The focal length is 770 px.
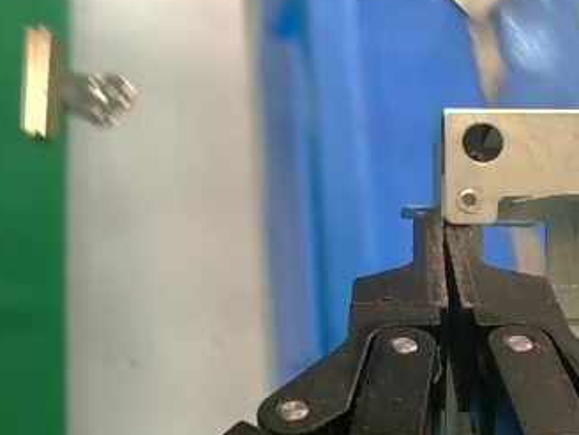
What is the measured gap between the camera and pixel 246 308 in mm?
494

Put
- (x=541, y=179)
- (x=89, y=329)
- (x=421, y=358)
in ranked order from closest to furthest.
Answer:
(x=421, y=358), (x=541, y=179), (x=89, y=329)

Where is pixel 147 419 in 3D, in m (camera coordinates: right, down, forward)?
(-0.079, 0.115, 0.449)

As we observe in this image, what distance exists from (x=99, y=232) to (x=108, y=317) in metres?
0.049

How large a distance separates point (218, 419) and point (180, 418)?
23 mm

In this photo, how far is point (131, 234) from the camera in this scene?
0.471m

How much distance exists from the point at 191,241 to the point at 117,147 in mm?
71

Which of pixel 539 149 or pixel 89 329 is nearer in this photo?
pixel 539 149

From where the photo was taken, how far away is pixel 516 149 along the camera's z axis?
158 millimetres

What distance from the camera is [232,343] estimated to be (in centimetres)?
48.4

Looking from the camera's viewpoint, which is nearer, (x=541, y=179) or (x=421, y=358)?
(x=421, y=358)

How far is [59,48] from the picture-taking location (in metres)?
0.476

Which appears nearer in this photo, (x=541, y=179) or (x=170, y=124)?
(x=541, y=179)

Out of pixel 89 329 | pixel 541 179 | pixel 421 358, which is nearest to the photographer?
pixel 421 358

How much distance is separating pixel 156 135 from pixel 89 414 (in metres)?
0.170

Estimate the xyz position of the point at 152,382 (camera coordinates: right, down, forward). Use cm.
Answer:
(-7.7, 9.5, 45.6)

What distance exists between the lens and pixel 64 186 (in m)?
0.459

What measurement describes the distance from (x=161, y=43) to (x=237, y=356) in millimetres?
204

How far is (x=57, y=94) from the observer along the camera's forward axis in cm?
46.9

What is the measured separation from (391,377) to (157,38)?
43.6 centimetres

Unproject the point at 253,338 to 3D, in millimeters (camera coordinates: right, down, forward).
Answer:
(-21, 76, 492)

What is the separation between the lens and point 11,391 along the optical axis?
1.373 feet

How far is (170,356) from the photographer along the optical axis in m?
0.463
